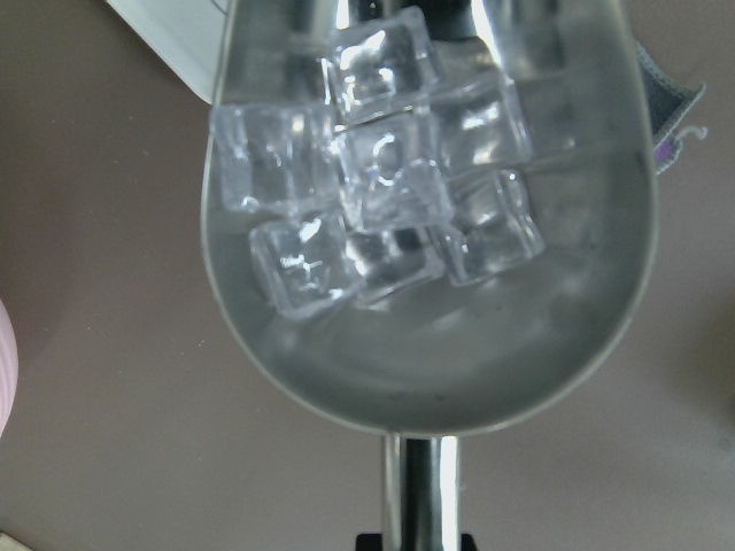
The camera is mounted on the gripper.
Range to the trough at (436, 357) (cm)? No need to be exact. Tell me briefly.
The distance between the lens and the trough at (436, 357) is 15 centimeters.
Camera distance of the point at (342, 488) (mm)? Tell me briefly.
The camera sees the point at (342, 488) at a depth of 382 millimeters.
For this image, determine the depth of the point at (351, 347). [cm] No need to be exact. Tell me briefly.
The point at (351, 347) appears at a camera distance of 15 centimeters.
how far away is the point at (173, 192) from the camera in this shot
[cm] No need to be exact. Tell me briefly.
From the lens, the point at (173, 192) is about 30 centimeters away.
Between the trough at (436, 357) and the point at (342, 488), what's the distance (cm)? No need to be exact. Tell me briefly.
Straight-line distance, the trough at (436, 357) to the point at (342, 488): 27 centimeters.
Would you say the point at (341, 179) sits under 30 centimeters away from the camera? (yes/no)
Yes
